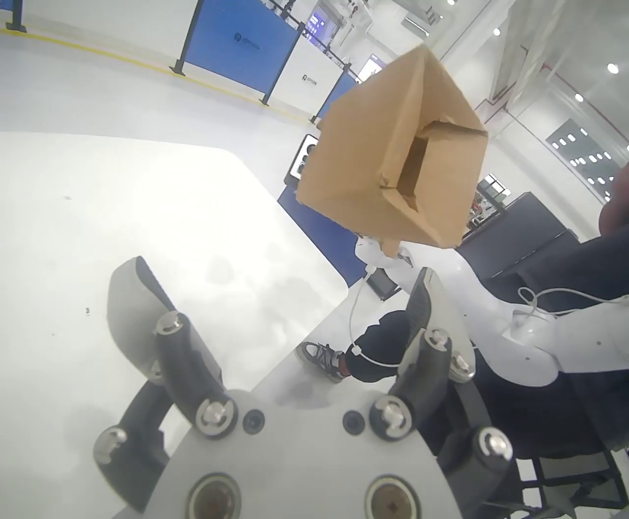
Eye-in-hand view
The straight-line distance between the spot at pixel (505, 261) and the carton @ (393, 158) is 4.71 m.
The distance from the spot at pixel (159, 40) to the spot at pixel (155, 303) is 3.60 m.
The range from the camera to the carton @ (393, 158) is 0.11 m.
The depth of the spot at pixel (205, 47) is 2.61 m.
